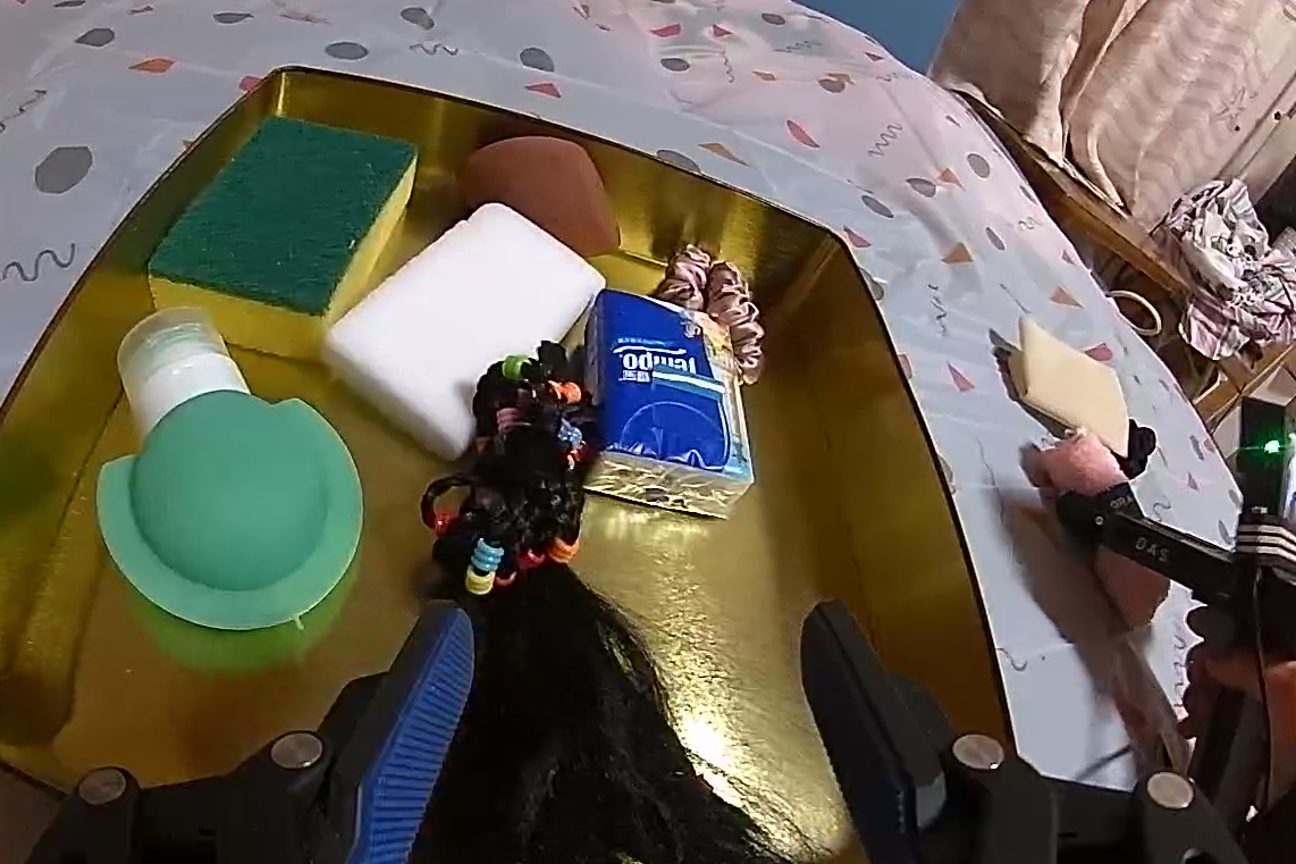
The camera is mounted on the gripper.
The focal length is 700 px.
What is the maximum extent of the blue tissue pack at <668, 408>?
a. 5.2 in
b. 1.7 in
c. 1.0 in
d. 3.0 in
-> d.
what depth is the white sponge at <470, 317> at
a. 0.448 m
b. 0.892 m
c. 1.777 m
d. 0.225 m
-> d.
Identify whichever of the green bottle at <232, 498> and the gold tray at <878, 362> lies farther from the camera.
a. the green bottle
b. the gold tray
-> b.
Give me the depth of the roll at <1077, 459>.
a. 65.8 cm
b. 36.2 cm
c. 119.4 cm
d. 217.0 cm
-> b.
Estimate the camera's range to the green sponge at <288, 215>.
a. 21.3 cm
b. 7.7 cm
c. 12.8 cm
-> a.
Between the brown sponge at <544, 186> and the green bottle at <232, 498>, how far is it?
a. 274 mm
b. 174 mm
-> b.
